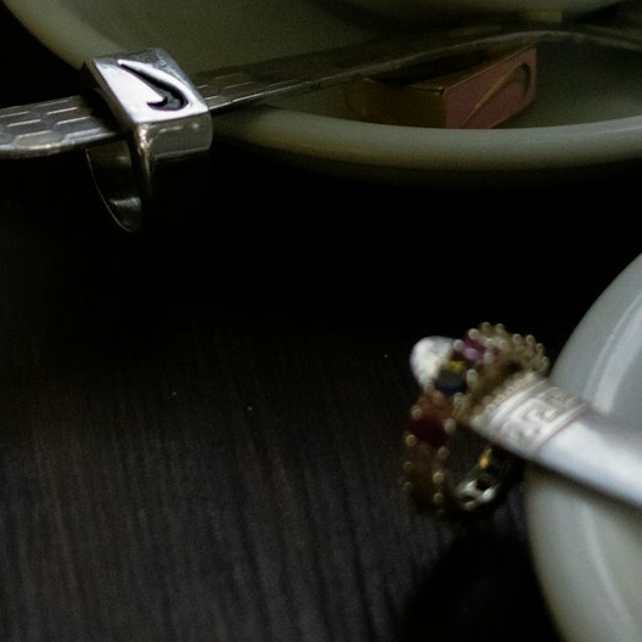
Depth to the white saucer at column 280, row 13, please.
In this image, the depth of the white saucer at column 280, row 13 is roughly 42.9 cm.
Looking at this photo, what's the depth of the spot at pixel column 322, row 459?
Measured from the camera, the spot at pixel column 322, row 459 is 35.2 cm away.
please estimate depth for the gemstone cluster ring at column 449, row 414
The camera is separated from the gemstone cluster ring at column 449, row 414 by 32.7 cm.
Work out how far the spot at pixel column 567, row 94 is from the camera's viewpoint.
The distance from the camera to the spot at pixel column 567, row 94 is 40.7 cm.
How much is the distance from the white saucer at column 280, row 13 to the gemstone cluster ring at column 449, row 414?
Between the white saucer at column 280, row 13 and the gemstone cluster ring at column 449, row 414, the distance is 11.6 cm.
Give me the range from the camera to the spot at pixel column 214, row 507.
Along the camera's viewing axis, the spot at pixel column 214, row 507 is 34.6 cm out.
what is distance of the spot at pixel column 15, row 225 to the camera
The spot at pixel column 15, row 225 appears at a camera distance of 38.9 cm.
